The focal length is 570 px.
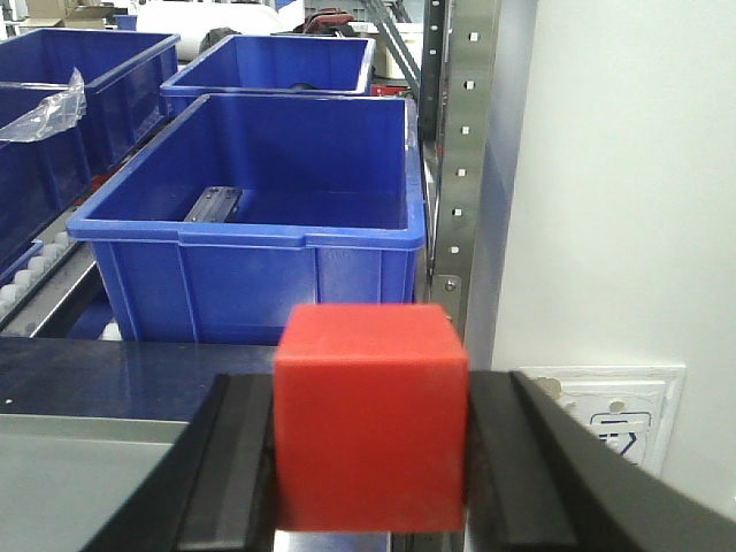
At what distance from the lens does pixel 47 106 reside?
77.5cm

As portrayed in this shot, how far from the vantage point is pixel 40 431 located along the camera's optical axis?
466 millimetres

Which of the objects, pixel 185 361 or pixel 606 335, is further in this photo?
pixel 606 335

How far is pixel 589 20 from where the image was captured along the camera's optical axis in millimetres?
649

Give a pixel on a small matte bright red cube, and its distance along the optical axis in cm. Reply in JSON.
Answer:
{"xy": [370, 414], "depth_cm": 10.1}

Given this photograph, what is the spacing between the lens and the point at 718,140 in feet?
2.244

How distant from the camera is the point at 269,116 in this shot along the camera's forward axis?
3.038ft

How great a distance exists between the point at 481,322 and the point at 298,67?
75.7 centimetres

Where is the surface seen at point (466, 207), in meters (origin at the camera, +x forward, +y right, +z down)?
(0.659, 0.114, -0.058)

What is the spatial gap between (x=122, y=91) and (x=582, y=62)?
0.789m

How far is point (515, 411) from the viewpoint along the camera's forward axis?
0.352ft

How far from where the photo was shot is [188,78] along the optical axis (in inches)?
39.76

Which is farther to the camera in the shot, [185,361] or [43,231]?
[43,231]

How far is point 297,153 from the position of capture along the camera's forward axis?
3.110 ft

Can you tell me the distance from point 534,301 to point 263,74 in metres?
0.842

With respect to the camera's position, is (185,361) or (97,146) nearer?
(185,361)

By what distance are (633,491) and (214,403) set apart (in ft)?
0.225

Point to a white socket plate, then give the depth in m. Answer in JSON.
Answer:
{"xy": [608, 419], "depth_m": 0.832}

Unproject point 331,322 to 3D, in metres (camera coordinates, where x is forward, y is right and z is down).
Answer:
(0.114, -0.007, 0.013)
